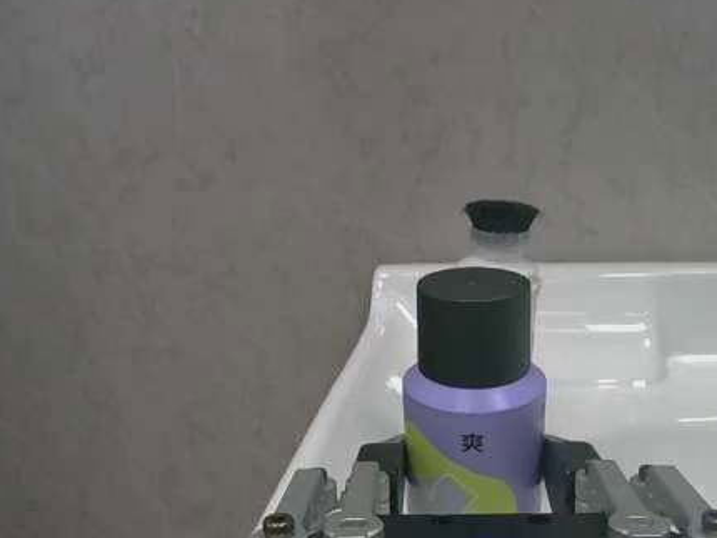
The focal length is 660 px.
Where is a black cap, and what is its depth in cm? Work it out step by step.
Position in the image: (496, 215)
Edge pixels: (469, 216), (536, 216)
Apparent size = 536 - 469 = 67 px
True size ≈ 2.9 cm
Depth = focal length × true size / apparent size = 660 × 2.9 / 67 = 28.6 cm
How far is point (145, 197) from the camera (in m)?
0.52
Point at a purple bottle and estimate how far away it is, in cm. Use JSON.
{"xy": [474, 390], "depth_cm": 18.7}
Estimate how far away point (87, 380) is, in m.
0.57
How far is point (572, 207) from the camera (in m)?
0.50
